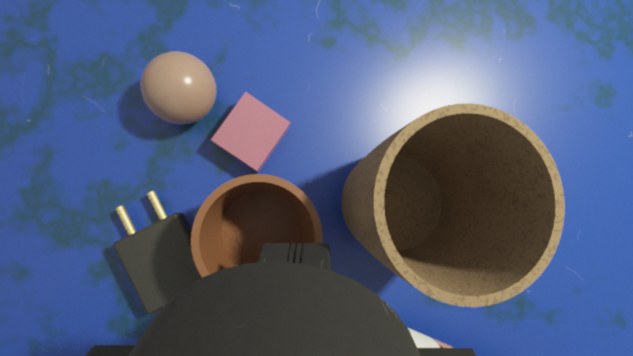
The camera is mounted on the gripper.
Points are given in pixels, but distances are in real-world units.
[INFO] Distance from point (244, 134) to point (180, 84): 4.4 centimeters
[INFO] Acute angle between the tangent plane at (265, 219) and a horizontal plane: 0 deg
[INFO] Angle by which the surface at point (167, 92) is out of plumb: 66 deg
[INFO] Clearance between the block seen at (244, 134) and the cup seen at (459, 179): 4.7 centimeters
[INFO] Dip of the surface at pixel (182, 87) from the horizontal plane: 23 deg
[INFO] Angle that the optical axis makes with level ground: 82 deg
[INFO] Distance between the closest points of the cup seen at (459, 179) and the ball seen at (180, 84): 9.0 centimeters
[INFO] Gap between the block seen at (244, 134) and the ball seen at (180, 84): 1.0 centimeters
